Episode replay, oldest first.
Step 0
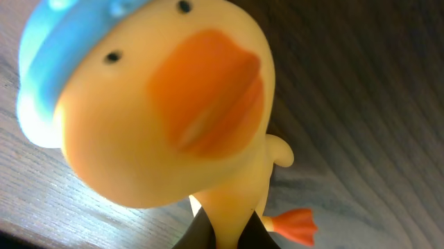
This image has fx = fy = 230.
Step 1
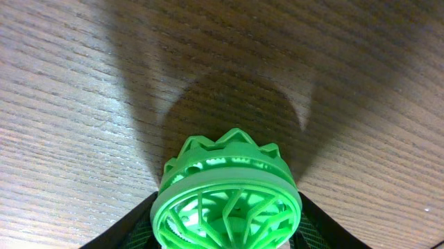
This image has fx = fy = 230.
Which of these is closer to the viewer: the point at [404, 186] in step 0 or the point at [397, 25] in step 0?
the point at [397, 25] in step 0
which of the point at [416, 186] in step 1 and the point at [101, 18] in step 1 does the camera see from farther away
the point at [416, 186] in step 1
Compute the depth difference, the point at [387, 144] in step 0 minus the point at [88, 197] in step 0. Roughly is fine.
-3 cm
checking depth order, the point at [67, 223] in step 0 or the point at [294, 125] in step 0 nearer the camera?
the point at [294, 125] in step 0
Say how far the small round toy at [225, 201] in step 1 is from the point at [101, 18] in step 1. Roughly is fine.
6 cm
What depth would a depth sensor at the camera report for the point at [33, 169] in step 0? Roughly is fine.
13 cm
